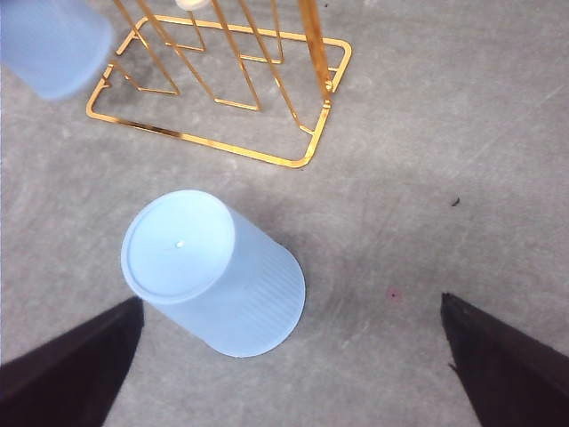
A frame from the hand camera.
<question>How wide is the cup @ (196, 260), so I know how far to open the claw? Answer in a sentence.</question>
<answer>To fit around the cup @ (196, 260), the fingers should spread 2.4 inches.</answer>
